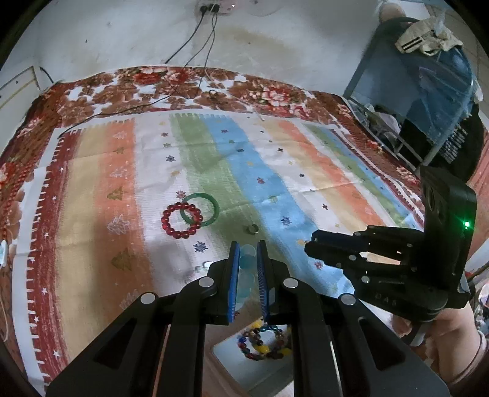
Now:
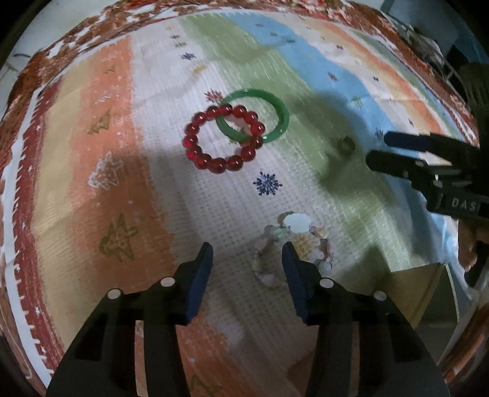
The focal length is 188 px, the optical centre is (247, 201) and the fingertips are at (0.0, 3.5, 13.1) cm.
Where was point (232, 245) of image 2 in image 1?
[178, 272]
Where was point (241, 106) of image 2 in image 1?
[193, 205]
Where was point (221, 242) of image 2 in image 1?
[173, 270]
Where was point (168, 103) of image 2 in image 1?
[156, 194]
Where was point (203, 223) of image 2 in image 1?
[167, 260]
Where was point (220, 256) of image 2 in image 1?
[172, 276]
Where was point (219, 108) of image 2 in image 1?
[182, 204]
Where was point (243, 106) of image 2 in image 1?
[194, 205]
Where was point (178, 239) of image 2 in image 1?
[154, 264]
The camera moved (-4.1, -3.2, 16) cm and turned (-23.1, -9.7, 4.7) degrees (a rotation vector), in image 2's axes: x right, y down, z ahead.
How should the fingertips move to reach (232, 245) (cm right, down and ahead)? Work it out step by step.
Match in image 1: (178, 272)
Lens distortion: too large to triangulate
Depth: about 13.5 cm
Right of the camera = (x - centre x) * depth / focal length = (232 - 247) * 13.5 / 188 = -1.1 cm
Down from the camera = (y - centre y) * depth / focal length = (245 - 201) * 13.5 / 188 = 3.2 cm
Offset = (right, down, depth) - fingertips = (-1.1, 3.2, 13.5) - (0.0, 3.5, 13.1) = (-1.1, -0.3, 0.4) cm
Would closing now pinch that exact spot? maybe
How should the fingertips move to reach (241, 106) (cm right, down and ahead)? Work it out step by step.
Match in image 1: (193, 205)
Lens distortion: too large to triangulate
Depth: about 16.2 cm
Right of the camera: about -0.5 cm
Down from the camera: about -9.1 cm
Offset = (right, down, depth) - fingertips = (-0.5, -9.1, 16.2) - (0.0, 3.5, 13.1) = (-0.5, -12.6, 3.1) cm
Would closing now pinch that exact spot? no
